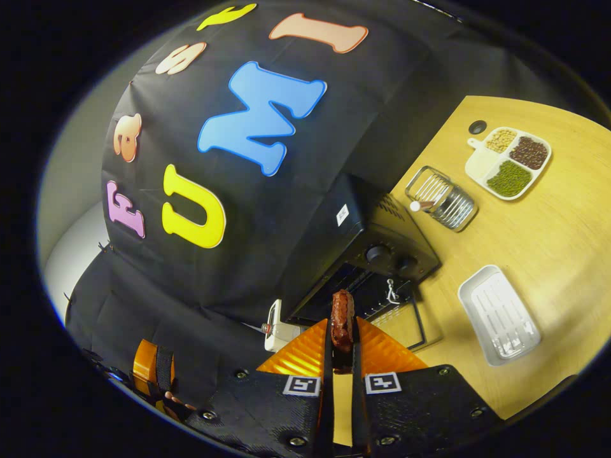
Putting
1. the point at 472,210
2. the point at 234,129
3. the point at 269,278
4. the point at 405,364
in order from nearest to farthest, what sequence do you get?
the point at 405,364
the point at 472,210
the point at 234,129
the point at 269,278

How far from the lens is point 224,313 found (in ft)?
3.00

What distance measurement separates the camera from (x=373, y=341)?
9.0 cm

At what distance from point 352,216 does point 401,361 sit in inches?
9.97

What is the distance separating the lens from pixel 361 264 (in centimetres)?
29.5

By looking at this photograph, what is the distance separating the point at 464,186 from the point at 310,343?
40.8cm

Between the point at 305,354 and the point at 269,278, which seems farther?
the point at 269,278

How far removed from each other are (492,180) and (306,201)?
1.596 feet

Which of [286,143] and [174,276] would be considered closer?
[286,143]

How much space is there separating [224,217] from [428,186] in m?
0.61

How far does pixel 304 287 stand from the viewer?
14.86 inches

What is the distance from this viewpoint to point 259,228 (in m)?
0.68

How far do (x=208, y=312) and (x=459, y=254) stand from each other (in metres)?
1.08

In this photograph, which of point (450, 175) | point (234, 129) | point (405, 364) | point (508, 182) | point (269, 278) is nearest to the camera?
point (405, 364)

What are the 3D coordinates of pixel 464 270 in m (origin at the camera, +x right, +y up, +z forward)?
(0.254, -0.076, 0.251)

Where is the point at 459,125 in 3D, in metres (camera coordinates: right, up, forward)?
(0.379, 0.314, 0.348)

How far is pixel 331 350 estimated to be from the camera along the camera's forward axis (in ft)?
0.29

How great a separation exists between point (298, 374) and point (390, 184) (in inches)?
22.73

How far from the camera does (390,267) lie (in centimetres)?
29.3

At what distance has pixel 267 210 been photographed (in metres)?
0.63

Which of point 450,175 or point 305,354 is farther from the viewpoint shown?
point 450,175

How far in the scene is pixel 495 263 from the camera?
7.72 inches

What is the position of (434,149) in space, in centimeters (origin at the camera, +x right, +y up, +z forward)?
(33.3, 24.9, 42.5)
